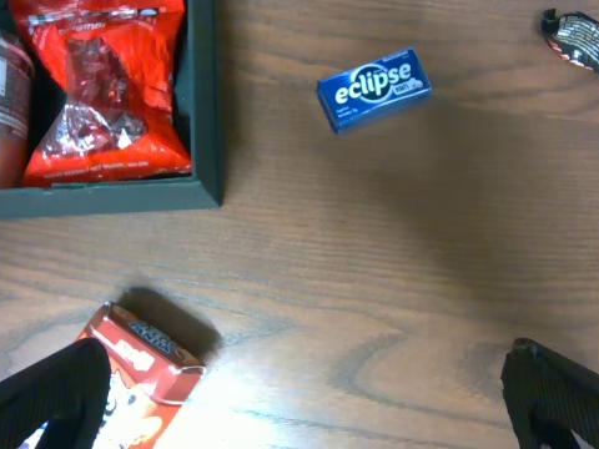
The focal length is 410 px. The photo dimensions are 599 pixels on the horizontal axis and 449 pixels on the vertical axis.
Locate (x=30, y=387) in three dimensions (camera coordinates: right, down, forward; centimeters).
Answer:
(-4.4, 2.7, 6.6)

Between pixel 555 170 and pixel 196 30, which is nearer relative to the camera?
pixel 196 30

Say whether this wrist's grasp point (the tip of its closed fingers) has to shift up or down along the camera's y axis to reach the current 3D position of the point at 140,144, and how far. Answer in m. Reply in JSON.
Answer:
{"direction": "up", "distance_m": 0.084}

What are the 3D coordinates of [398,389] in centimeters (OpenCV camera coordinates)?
(7.0, 11.6, 28.3)

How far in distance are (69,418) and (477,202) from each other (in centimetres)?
29.5

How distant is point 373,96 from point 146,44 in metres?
0.160

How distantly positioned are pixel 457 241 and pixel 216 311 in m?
0.183

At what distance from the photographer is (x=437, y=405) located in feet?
0.926

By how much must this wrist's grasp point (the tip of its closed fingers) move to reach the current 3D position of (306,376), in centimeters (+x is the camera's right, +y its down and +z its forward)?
(0.4, 7.1, 18.6)

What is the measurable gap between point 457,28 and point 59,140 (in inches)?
12.15

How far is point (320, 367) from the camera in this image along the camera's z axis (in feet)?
0.927

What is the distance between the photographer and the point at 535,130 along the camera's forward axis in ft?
1.044

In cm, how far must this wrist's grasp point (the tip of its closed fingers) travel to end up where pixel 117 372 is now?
18.3

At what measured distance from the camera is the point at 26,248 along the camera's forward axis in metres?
0.285

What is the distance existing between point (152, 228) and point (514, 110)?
294 mm

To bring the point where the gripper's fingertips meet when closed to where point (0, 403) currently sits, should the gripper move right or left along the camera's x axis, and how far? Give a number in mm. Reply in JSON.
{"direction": "left", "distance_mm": 46}

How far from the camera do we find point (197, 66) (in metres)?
0.234

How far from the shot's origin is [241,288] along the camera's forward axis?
28.8 centimetres

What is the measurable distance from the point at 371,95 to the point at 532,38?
0.526 feet

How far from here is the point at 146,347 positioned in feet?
0.785

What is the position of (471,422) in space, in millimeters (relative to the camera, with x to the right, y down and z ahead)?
(121, 139, 282)

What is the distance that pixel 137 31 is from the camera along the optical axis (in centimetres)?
27.0

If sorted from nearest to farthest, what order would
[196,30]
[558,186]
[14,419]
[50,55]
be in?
[14,419]
[196,30]
[50,55]
[558,186]

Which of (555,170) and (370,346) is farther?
(555,170)

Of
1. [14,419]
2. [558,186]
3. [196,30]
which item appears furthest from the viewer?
[558,186]

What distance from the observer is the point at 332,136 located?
309mm
